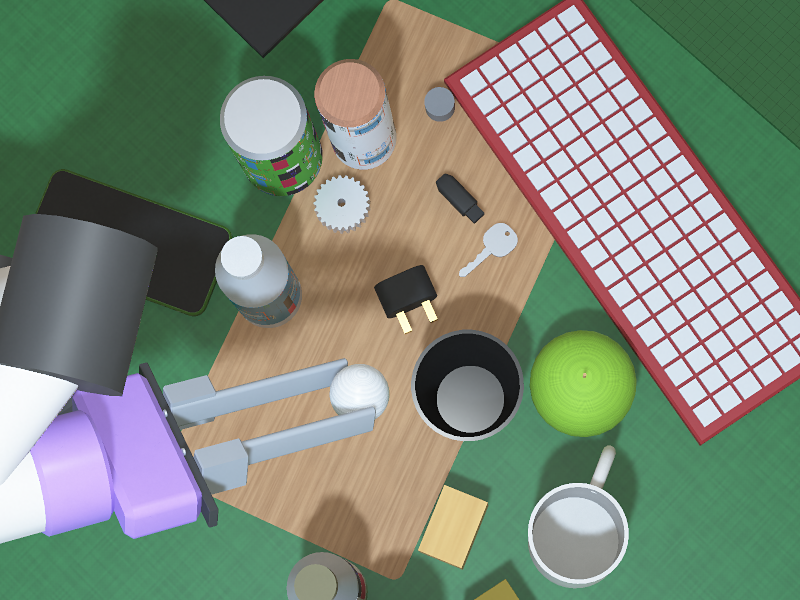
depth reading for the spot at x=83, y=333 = 109 cm
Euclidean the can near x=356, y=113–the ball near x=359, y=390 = 26 cm
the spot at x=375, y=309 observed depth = 151 cm
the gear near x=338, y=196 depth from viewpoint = 152 cm
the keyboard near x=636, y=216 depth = 150 cm
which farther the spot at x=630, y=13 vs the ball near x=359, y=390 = the spot at x=630, y=13
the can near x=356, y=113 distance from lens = 141 cm
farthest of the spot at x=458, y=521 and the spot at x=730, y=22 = the spot at x=730, y=22
